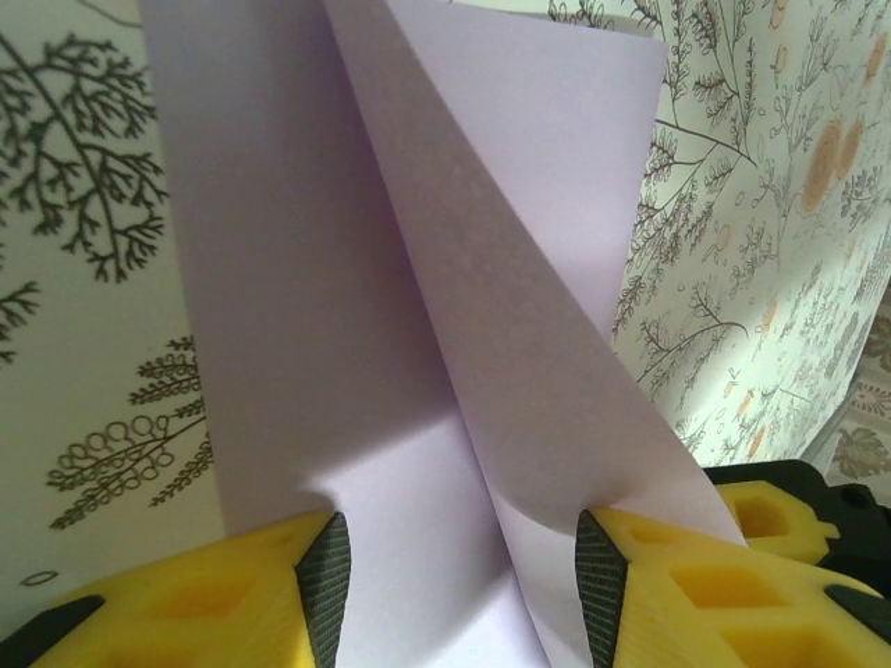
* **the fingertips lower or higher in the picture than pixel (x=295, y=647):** higher
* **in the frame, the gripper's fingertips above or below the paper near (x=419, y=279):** below
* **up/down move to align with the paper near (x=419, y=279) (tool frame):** 4.2 cm up
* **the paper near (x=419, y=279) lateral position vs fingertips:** 0.7 cm left
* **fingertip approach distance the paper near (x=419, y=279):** 1.1 cm
